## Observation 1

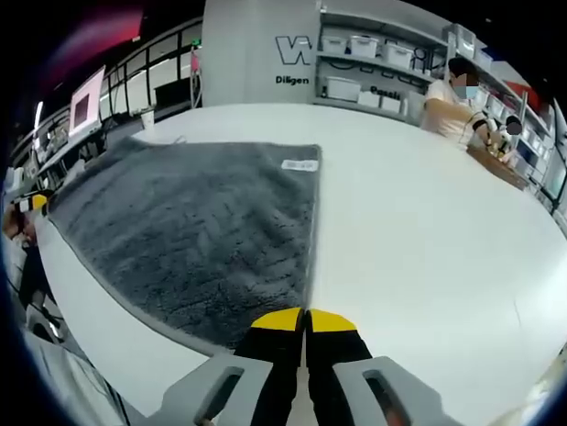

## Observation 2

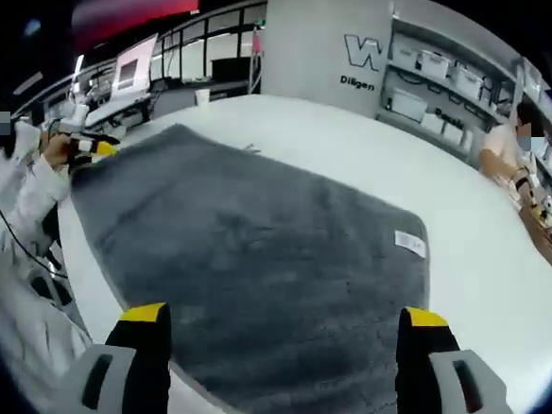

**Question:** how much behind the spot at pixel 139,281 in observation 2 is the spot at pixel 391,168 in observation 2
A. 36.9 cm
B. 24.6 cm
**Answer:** B

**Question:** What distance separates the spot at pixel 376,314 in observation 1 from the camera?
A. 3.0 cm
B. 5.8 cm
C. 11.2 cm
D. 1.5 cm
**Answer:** C

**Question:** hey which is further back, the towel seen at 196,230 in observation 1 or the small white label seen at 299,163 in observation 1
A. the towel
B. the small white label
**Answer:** B

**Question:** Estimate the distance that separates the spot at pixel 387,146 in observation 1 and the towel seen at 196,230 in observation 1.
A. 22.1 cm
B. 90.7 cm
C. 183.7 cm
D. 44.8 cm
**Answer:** D

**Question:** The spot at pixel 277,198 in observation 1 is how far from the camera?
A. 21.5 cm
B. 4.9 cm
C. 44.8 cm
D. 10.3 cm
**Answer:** A

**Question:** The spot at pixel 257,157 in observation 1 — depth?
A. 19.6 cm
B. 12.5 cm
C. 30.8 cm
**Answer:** C

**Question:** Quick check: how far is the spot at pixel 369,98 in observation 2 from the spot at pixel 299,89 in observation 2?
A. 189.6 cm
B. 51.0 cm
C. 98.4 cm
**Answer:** C

